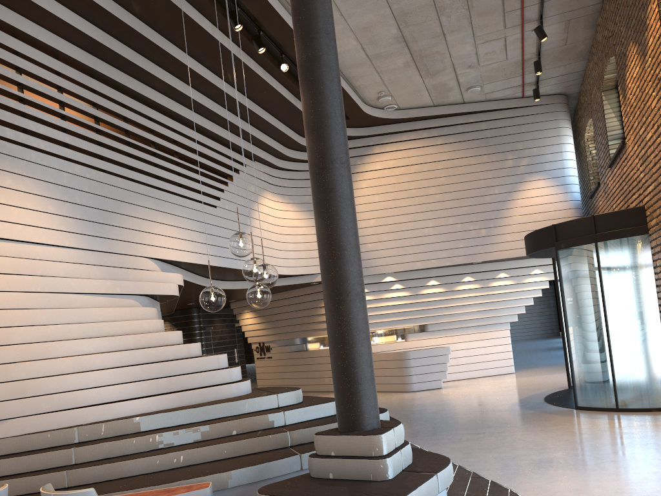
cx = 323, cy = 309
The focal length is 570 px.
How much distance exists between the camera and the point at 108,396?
6136 millimetres

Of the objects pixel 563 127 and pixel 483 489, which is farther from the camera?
pixel 563 127

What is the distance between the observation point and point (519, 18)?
901 centimetres

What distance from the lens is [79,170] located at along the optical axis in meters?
6.90

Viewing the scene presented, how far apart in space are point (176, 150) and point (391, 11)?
153 inches

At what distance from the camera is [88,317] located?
6.59 m

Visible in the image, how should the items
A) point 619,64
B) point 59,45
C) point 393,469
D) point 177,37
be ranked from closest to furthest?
point 393,469, point 59,45, point 177,37, point 619,64

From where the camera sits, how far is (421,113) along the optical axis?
40.4ft

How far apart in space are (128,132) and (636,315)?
7.46 meters

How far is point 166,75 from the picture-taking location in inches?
324

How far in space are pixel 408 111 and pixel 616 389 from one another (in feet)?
23.9

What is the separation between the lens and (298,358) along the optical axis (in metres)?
15.3

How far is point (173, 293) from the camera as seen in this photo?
8.27 metres

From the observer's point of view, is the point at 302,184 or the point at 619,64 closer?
the point at 619,64

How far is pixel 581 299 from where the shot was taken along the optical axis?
324 inches

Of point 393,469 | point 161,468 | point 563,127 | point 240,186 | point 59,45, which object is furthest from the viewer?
point 563,127

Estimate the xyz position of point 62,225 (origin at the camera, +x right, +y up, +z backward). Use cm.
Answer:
(-300, 96, -653)

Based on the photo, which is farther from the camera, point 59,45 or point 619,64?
point 619,64

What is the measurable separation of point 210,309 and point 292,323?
1154 centimetres

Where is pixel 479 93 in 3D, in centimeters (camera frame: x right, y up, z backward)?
(326, 452, -1191)

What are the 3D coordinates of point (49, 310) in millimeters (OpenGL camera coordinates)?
(-2955, -15, -6126)

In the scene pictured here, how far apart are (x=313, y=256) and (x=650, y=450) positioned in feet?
27.4

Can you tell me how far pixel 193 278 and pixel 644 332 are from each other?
724 cm
